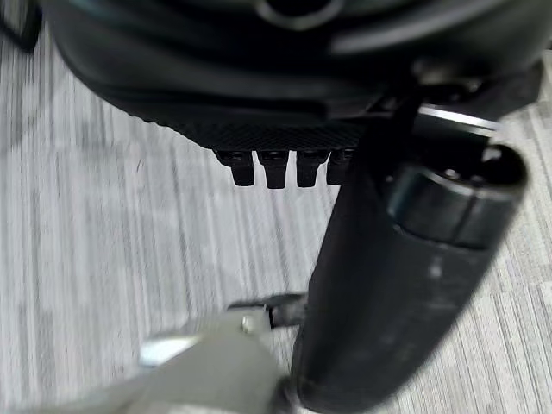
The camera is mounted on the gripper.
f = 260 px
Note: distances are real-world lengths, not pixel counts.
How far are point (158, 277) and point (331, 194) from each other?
42.3 cm.

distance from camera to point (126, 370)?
51.1 cm.

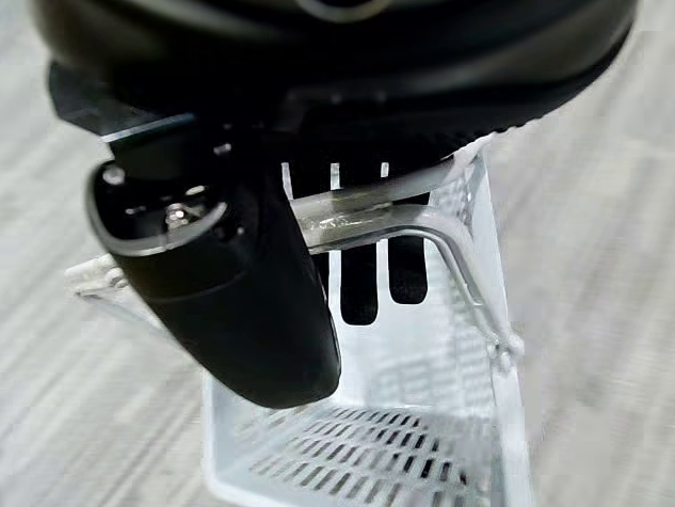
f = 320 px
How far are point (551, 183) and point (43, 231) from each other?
134.3 cm.

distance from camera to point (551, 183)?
69.1 cm.

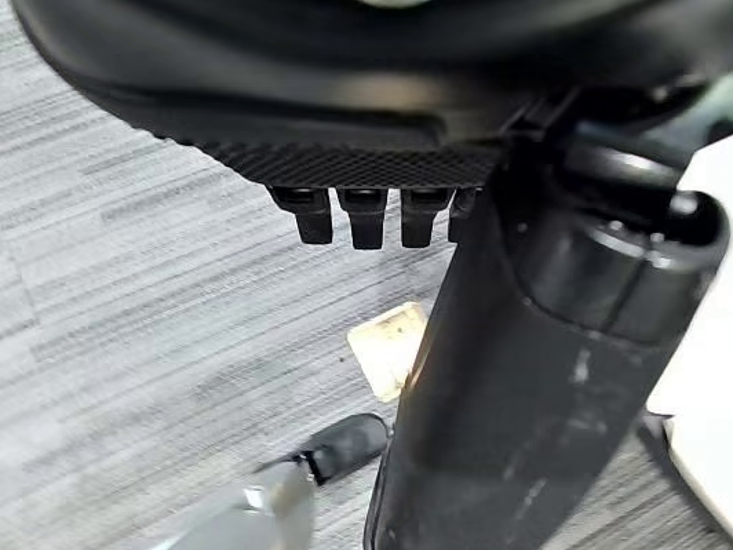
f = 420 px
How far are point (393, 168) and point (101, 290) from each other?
62.7 cm.

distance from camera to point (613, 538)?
52.9 cm.

